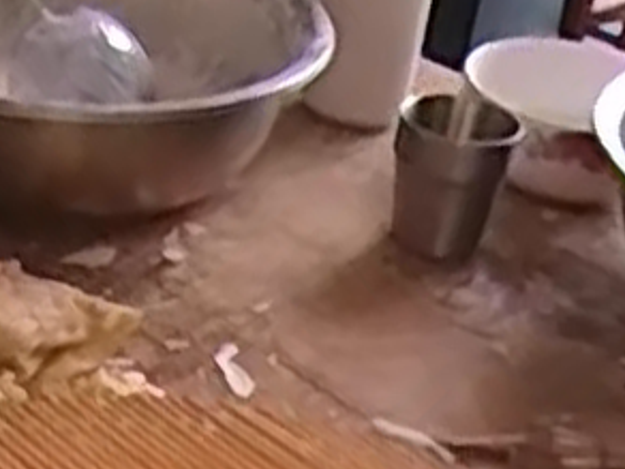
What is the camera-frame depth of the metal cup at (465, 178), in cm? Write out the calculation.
Opposite edges: (452, 95), (452, 264)
True span across the line of sight ≈ 10.8 cm
Span in pixels = 264 - 95 = 169 px
Focal length ≈ 1520 px
Distance from the camera = focal length * true span / span in pixels = 1520 * 10.8 / 169 = 97.1 cm
